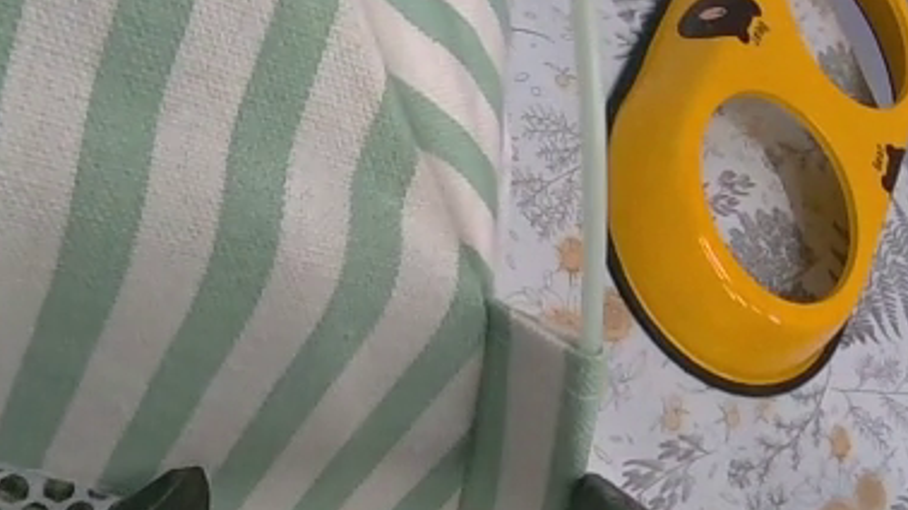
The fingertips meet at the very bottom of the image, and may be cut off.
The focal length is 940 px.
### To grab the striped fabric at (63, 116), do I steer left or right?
left

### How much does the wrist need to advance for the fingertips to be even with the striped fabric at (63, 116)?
1.5 cm

